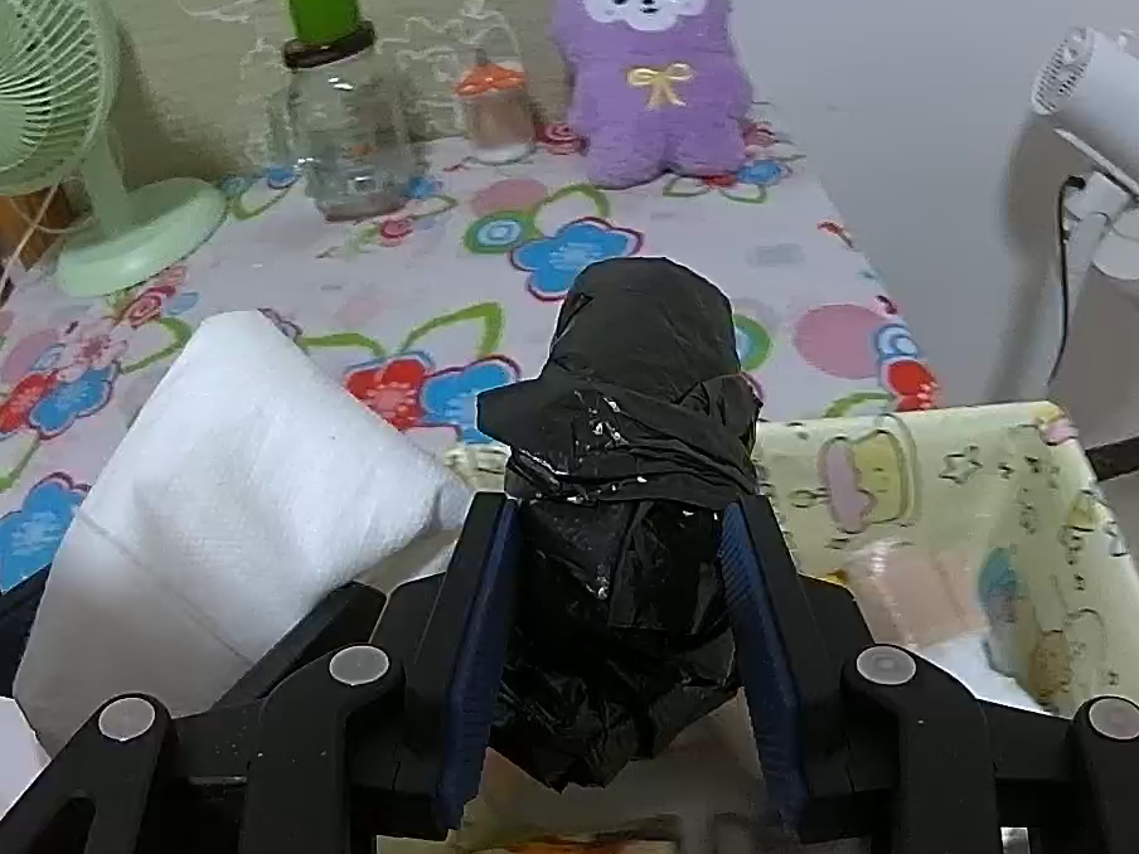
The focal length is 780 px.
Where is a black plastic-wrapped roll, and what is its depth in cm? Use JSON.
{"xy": [625, 469], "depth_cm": 11.8}
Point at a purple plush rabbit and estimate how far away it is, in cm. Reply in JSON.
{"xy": [652, 59], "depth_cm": 53.2}
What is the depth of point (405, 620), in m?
0.088
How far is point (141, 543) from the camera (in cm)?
10.3
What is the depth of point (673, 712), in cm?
12.1
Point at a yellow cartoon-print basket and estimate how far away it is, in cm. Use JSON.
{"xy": [1119, 557], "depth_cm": 16.9}
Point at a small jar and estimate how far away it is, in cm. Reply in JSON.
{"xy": [497, 107], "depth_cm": 58.6}
